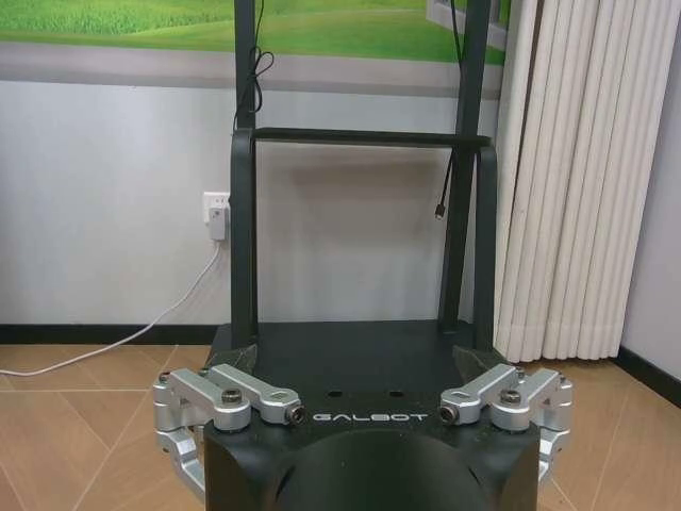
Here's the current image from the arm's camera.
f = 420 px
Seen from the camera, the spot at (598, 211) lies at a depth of 101.7 centimeters.
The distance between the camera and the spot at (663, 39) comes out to 93.0 centimeters.
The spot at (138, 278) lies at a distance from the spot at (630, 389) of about 130.2 centimeters.
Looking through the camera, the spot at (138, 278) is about 112.4 centimeters away.
